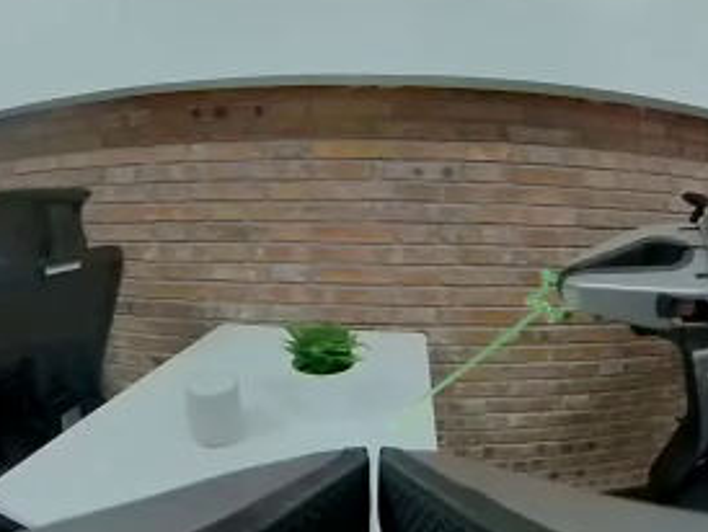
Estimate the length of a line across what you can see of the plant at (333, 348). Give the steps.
Actual size: about 12.2 cm
Edges: (288, 348), (360, 348)
Size in the image = 360 - 288 = 72 px
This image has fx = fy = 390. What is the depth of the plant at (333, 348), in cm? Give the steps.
Distance = focal length * actual size / size in the image = 390 * 12.2 / 72 = 66.1 cm
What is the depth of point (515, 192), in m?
1.071
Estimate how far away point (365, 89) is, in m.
1.045
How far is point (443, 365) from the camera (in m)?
1.144
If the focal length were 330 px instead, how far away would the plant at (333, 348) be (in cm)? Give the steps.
Distance = focal length * actual size / size in the image = 330 * 12.2 / 72 = 55.9 cm
